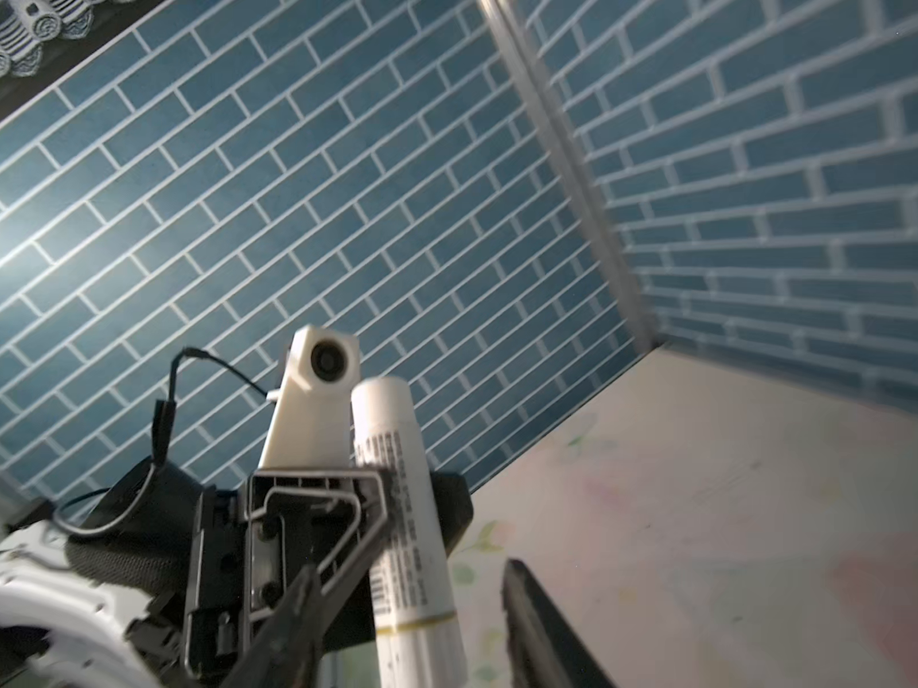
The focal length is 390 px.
**Question:** Is the white glue stick within 1 cm of the gripper's line of approach? True or false?
**Answer:** False.

